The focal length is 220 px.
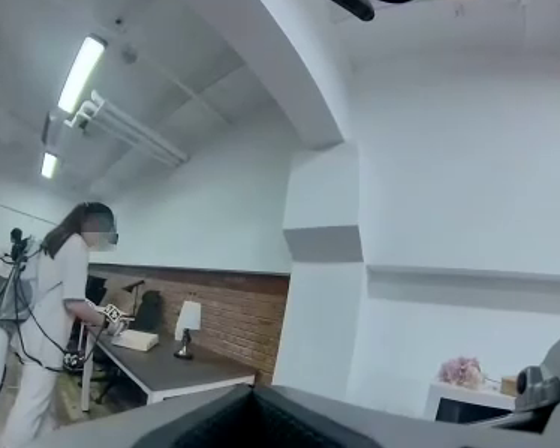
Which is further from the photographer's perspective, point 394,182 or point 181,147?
point 181,147

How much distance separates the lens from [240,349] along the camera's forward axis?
143.5cm

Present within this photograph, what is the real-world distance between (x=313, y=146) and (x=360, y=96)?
2.261 feet

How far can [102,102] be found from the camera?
1810 millimetres

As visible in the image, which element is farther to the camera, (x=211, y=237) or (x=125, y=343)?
(x=211, y=237)

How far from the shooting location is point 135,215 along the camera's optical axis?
9.851 ft

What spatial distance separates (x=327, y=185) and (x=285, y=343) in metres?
0.891

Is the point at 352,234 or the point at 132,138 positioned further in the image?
the point at 132,138

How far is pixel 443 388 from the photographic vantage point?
0.532 meters

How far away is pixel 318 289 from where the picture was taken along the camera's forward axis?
3.825 feet

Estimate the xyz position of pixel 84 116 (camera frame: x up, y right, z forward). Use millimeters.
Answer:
(1305, -2027, 1896)

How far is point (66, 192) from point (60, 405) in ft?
15.390

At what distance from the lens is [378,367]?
3.188 feet

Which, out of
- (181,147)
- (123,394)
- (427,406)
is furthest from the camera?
(181,147)

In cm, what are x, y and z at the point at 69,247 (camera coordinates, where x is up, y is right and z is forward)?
(-6.3, -98.7, 80.2)

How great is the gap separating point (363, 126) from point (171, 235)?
6.578 feet

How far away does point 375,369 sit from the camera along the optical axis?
0.973 metres

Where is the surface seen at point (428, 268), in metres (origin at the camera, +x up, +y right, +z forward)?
(-0.183, 0.715, 0.986)

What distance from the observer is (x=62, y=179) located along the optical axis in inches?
147.14

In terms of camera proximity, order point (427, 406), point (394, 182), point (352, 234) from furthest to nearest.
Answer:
1. point (394, 182)
2. point (352, 234)
3. point (427, 406)

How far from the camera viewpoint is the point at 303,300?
1183 mm

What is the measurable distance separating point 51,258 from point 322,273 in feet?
4.561

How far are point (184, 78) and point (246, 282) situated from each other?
2062mm
